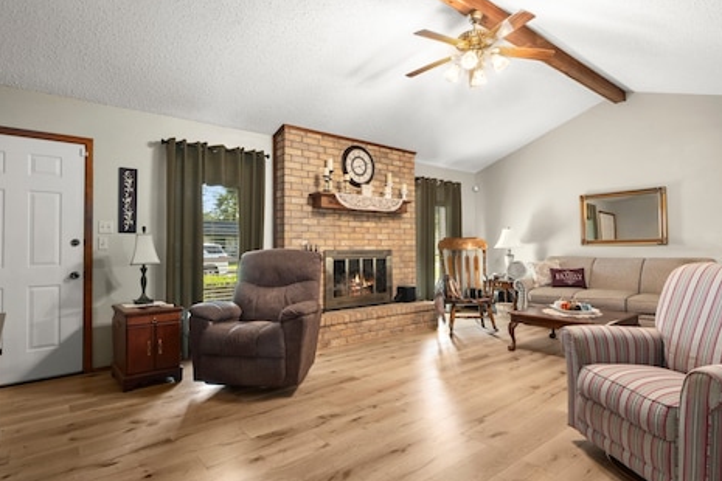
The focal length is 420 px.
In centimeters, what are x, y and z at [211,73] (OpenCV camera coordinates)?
(-120, -134, 345)

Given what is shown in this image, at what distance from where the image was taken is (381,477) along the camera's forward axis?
1790 mm

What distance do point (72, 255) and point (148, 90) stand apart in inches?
57.9

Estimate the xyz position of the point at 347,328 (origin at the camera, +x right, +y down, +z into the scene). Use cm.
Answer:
(-14, 92, 432)

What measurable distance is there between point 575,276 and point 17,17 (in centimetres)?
570

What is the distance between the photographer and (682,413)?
4.74 ft

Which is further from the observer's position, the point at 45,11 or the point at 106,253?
the point at 106,253

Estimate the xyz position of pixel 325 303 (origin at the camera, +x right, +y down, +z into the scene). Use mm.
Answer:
(-392, 705, 4613)

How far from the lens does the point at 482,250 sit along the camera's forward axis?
16.9 feet

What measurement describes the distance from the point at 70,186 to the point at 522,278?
17.4ft

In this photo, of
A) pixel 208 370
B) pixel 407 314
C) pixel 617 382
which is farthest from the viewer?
pixel 407 314

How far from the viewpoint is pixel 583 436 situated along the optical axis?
2.12m

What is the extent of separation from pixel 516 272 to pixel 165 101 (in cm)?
494

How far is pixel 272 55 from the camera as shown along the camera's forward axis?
337 cm

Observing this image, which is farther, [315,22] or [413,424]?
[315,22]

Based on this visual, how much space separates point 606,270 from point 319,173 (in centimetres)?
372

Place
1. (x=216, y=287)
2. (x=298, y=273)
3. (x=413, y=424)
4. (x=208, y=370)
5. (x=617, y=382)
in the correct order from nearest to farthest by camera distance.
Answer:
(x=617, y=382) → (x=413, y=424) → (x=208, y=370) → (x=298, y=273) → (x=216, y=287)

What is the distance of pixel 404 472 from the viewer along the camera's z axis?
1.82 m

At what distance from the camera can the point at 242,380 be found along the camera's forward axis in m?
2.80

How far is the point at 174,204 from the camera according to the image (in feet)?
12.4

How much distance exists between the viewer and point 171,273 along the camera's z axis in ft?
12.4

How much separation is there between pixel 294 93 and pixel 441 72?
4.67 ft

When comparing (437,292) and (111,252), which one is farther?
(437,292)
